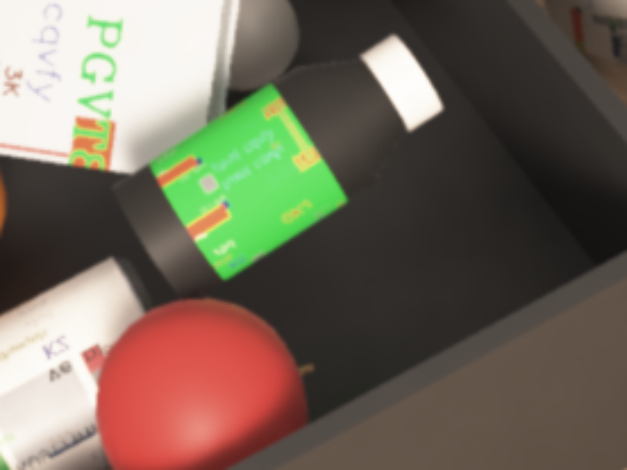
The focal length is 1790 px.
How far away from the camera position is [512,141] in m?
0.709

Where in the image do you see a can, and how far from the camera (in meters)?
[5, 418], 0.617 meters

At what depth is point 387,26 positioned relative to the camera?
2.534 feet

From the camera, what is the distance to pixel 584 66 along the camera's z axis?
0.592m

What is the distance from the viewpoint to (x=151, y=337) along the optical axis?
571 mm

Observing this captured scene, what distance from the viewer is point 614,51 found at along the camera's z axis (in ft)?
2.386

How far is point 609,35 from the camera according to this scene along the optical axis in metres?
0.720
